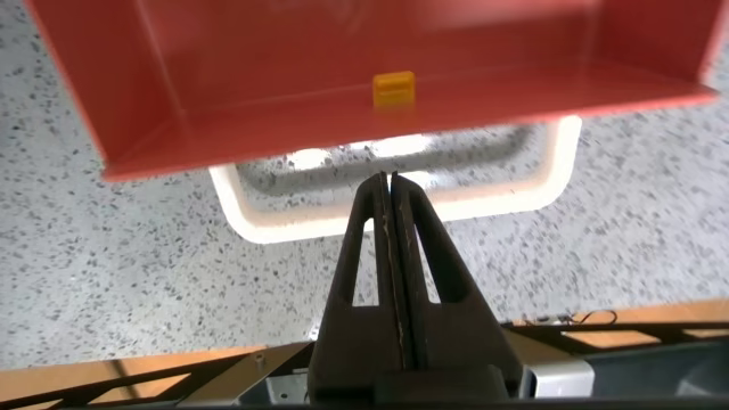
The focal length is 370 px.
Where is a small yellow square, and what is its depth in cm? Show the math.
Pixel: (393, 84)
Edge pixels: (372, 90), (413, 88)
Size in pixels = √((413 - 372)² + (90 - 88)²) = 41 px
Physical size ≈ 1.5 cm
Distance = focal length × physical size / size in pixels = 370 × 1.5 / 41 = 13.5 cm
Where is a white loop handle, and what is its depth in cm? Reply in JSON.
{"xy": [486, 199], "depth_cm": 16.2}
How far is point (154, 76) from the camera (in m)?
0.149
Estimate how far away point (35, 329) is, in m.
0.221
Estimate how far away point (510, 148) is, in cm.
18.5
